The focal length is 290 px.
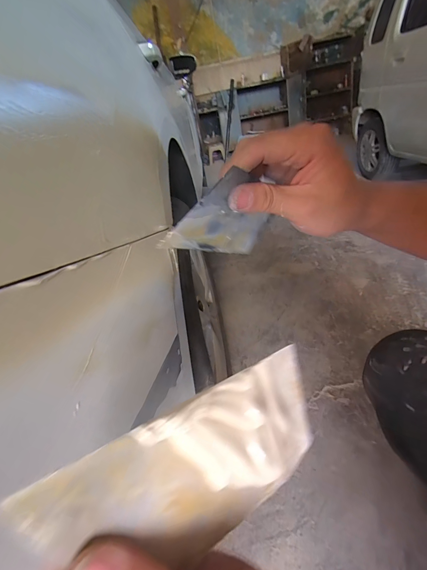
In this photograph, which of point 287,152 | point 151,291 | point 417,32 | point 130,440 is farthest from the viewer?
point 417,32

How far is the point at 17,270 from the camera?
1.811 feet

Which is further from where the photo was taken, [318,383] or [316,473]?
[318,383]

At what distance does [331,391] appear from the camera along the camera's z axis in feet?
2.926

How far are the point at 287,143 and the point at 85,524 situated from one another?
0.230 metres

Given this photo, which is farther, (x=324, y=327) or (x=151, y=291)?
(x=324, y=327)

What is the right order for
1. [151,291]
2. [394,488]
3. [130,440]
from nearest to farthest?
[130,440] → [151,291] → [394,488]

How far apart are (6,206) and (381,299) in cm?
131.2

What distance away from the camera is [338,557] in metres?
0.583

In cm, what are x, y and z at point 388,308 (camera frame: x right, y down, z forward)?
(72.0, 9.0, 118.0)

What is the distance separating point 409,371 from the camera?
38.8 centimetres

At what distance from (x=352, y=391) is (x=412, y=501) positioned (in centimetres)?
29.3

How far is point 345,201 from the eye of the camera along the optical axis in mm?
241

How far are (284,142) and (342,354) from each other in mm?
993

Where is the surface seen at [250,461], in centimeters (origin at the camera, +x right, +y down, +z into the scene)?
(1.8, 8.3, 14.0)

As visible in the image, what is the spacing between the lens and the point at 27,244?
0.546m

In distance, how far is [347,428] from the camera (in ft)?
2.578

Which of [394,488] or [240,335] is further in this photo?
[240,335]

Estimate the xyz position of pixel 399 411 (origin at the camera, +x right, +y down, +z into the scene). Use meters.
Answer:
(0.255, 0.170, 0.399)

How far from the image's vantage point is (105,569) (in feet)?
0.359

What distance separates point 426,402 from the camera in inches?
14.76

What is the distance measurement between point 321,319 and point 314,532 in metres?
0.743

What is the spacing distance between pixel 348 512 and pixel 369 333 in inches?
25.46
